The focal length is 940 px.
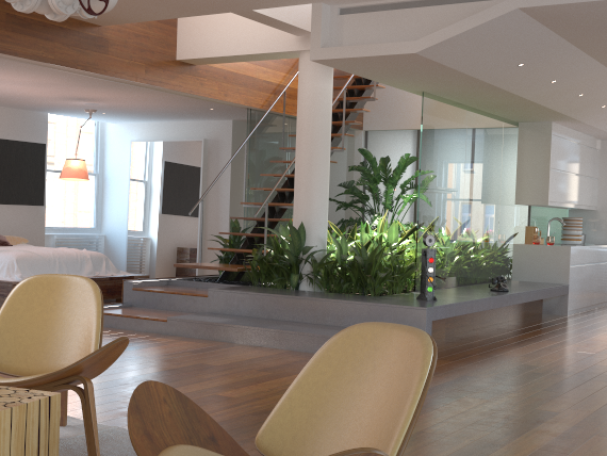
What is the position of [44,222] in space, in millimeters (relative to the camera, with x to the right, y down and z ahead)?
(-3579, -83, 12830)

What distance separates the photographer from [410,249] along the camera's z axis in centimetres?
959

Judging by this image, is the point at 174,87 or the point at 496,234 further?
the point at 496,234

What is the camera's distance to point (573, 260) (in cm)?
1137

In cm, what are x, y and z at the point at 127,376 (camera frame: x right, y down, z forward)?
(-111, 94, 588)

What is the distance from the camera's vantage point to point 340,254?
878cm

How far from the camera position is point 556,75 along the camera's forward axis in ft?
28.8

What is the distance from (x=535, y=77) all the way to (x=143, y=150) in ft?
21.8

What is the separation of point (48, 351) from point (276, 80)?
7.38 meters

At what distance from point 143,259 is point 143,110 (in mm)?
2491

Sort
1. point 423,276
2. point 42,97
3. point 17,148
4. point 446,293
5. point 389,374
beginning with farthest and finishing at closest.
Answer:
point 17,148 → point 42,97 → point 446,293 → point 423,276 → point 389,374

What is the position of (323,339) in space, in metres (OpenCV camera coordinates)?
(0.15, 0.85, 7.24)

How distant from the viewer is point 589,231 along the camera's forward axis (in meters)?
13.6

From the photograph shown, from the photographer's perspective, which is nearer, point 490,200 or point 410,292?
point 410,292

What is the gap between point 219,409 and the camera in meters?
5.02

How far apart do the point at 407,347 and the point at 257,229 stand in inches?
294

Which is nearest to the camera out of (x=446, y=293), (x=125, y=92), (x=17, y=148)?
(x=446, y=293)

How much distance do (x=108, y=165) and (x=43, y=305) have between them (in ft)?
33.0

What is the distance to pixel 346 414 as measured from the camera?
2.75m

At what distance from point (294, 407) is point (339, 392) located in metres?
0.15

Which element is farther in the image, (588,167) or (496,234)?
(588,167)

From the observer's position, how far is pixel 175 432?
2.70 m

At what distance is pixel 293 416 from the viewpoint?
2831 millimetres
